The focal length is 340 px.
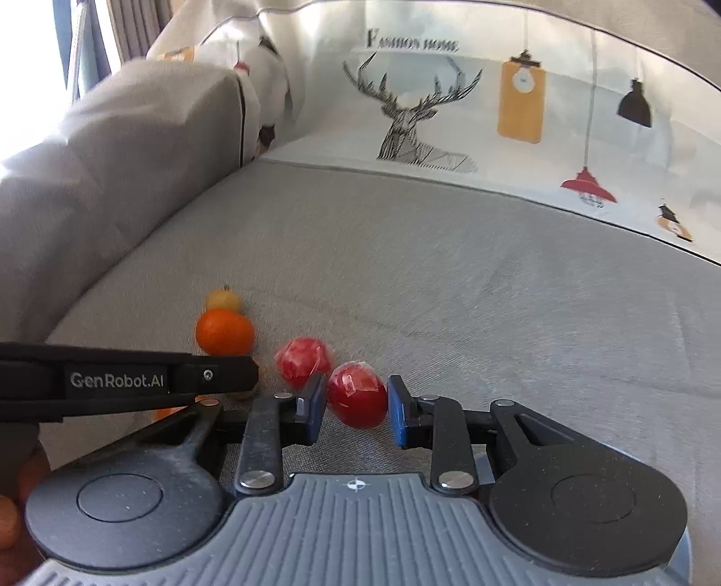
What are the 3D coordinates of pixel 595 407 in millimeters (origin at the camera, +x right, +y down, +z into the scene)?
(152, 67, 169)

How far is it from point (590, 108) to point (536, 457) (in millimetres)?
460

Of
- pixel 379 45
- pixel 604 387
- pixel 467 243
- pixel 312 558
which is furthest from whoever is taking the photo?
pixel 379 45

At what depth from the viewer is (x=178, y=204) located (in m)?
0.311

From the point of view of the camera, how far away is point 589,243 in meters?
0.271

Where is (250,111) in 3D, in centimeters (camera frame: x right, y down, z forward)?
(-12.6, -22.6, 33.8)

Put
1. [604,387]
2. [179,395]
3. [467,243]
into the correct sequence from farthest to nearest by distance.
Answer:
[467,243] → [604,387] → [179,395]

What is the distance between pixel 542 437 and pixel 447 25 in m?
0.474

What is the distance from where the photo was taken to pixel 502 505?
4.6 centimetres

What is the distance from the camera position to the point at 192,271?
0.265 metres

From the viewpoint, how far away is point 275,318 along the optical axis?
0.233 m

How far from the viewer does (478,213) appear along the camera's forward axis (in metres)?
0.306

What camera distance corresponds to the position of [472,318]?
22.6cm

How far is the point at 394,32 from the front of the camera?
1.140 ft

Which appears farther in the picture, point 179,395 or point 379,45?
point 379,45

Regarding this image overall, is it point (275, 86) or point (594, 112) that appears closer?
point (594, 112)

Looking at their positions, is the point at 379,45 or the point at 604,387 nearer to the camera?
the point at 604,387

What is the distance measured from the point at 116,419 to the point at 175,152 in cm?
24.6

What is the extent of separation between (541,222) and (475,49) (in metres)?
0.254

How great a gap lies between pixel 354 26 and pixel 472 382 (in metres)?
0.464

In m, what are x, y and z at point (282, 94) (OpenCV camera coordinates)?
(-0.110, -0.306, 0.418)

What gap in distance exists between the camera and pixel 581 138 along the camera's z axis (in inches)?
13.05

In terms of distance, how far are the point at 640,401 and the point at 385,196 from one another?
294 mm
